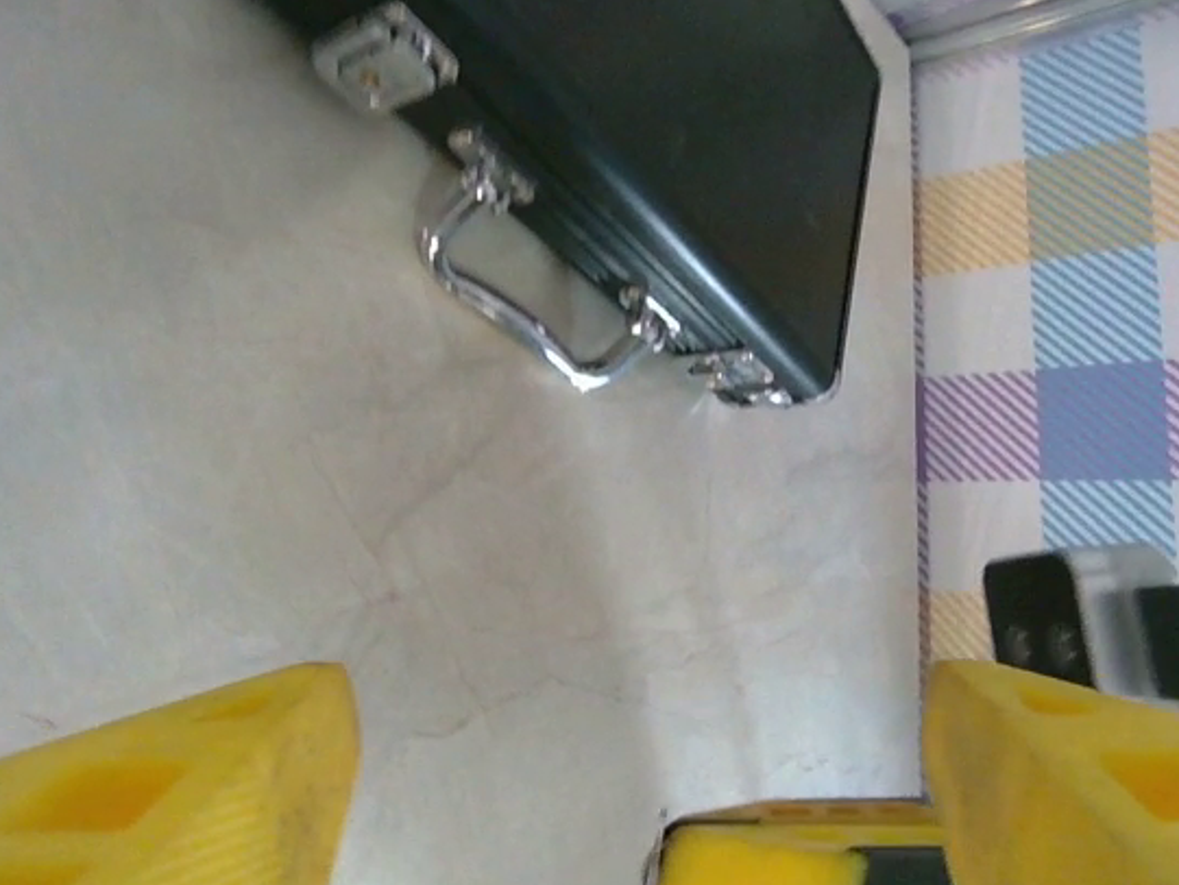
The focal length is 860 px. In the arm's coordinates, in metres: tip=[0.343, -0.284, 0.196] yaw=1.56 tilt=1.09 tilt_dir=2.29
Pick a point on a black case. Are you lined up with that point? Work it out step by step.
Black case: pixel (643, 55)
Going straight down, the gripper lands at: (8, 625)
Gap right in the image ≈ 0.139 m
Gap up in the image ≈ 0.180 m
Image right, in the arm's axes = (cos(yaw), sin(yaw)) = (cos(1.56), sin(1.56)) = (0.011, 1.000)
Image up, in the arm's axes = (-sin(yaw), cos(yaw)) = (-1.000, 0.011)
Move = gap right * image right + gap up * image up = 0.139 * (0.011, 1.000) + 0.180 * (-1.000, 0.011) = (-0.178, 0.141) m
New position = tip + move = (0.343, -0.284) + (-0.178, 0.141) = (0.165, -0.143) m
Length of the move = sqrt((-0.178)^2 + 0.141^2) = 0.227 m
Lined up (within 0.02 m)? 0.227 >= 0.02, so no
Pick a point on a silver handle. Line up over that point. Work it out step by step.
Silver handle: pixel (535, 304)
Going straight down, the gripper lands at: (8, 625)
Gap right in the image ≈ 0.161 m
Gap up in the image ≈ 0.109 m
Image right, in the arm's axes = (cos(yaw), sin(yaw)) = (cos(1.56), sin(1.56)) = (0.011, 1.000)
Image up, in the arm's axes = (-sin(yaw), cos(yaw)) = (-1.000, 0.011)
Move = gap right * image right + gap up * image up = 0.161 * (0.011, 1.000) + 0.109 * (-1.000, 0.011) = (-0.107, 0.162) m
New position = tip + move = (0.343, -0.284) + (-0.107, 0.162) = (0.236, -0.122) m
Length of the move = sqrt((-0.107)^2 + 0.162^2) = 0.194 m
Lined up before moving (within 0.02 m)? 0.194 >= 0.02, so no
